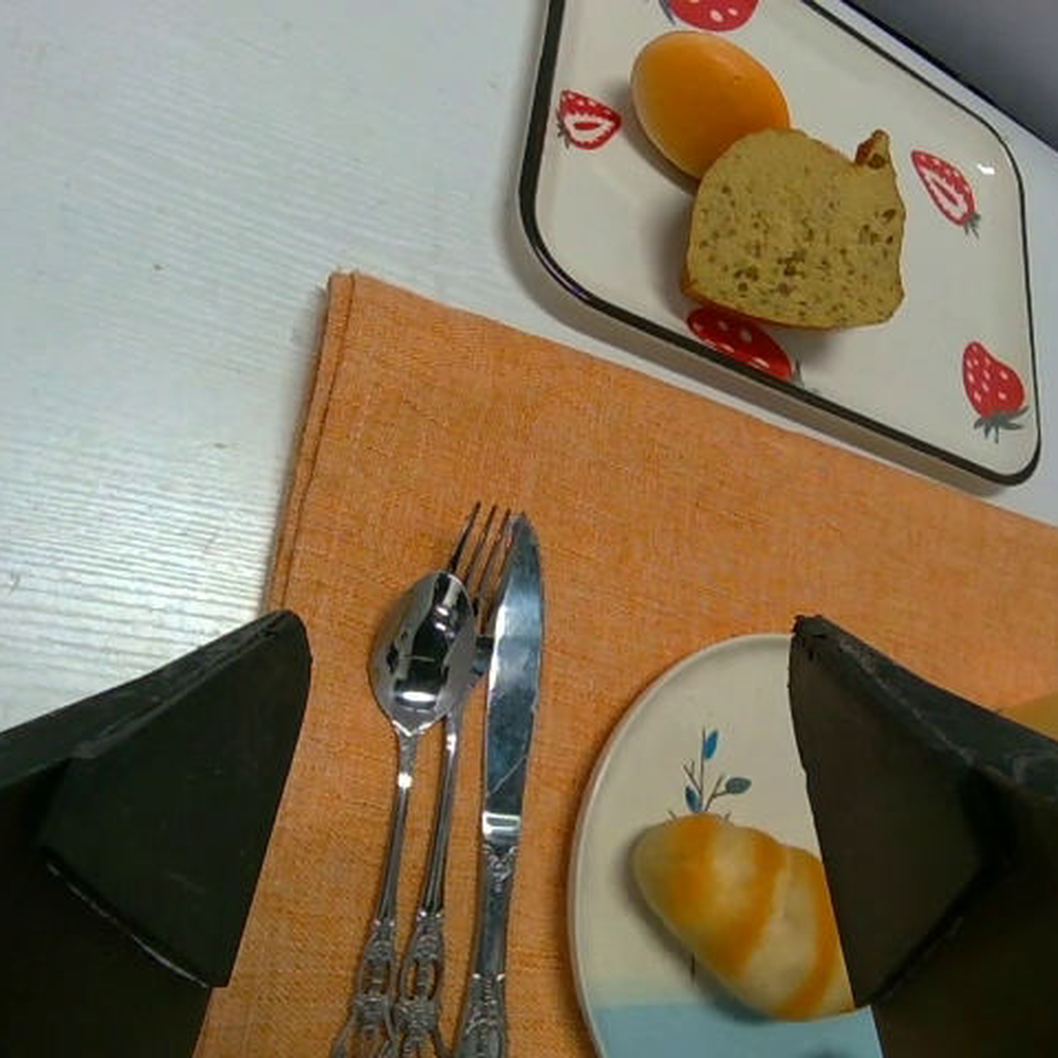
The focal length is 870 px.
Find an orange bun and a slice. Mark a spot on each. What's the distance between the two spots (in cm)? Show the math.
Orange bun: pixel (704, 93), depth ≈ 39.8 cm
Slice: pixel (796, 221), depth ≈ 40.1 cm
Difference across the image ≈ 7.3 cm
Depth difference = 40.1 - 39.8 = 0.3 cm
Distance = sqrt(difference across the image^2 + depth difference^2) = sqrt(7.3^2 + 0.3^2) = 7.3 cm
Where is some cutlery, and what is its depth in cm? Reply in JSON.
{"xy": [512, 693], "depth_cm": 31.8}
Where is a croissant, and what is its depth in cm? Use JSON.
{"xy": [741, 898], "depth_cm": 30.2}
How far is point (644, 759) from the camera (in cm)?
33.4
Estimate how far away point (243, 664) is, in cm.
11.9
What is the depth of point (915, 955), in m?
0.094
